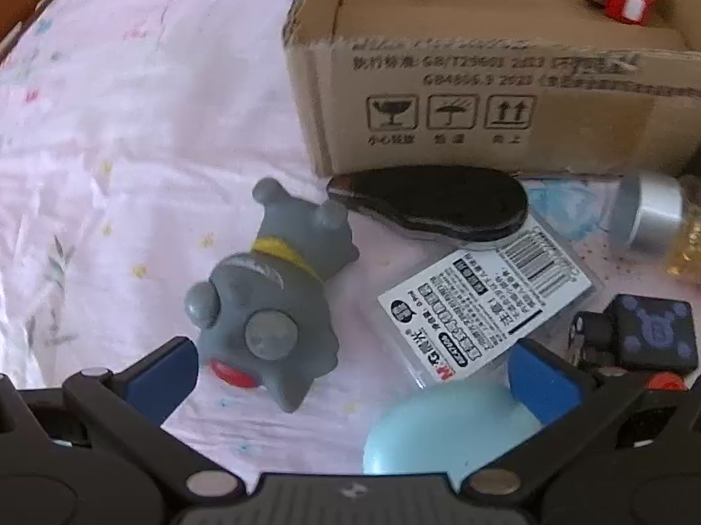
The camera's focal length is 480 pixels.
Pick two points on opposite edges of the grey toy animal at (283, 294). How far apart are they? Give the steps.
True span ≈ 7.4 cm
Edge pixels: (228, 382), (340, 204)
Span in pixels = √((340 - 228)² + (382 - 204)²) = 210 px
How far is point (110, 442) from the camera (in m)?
0.071
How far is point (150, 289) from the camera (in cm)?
19.7
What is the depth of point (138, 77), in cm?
28.3
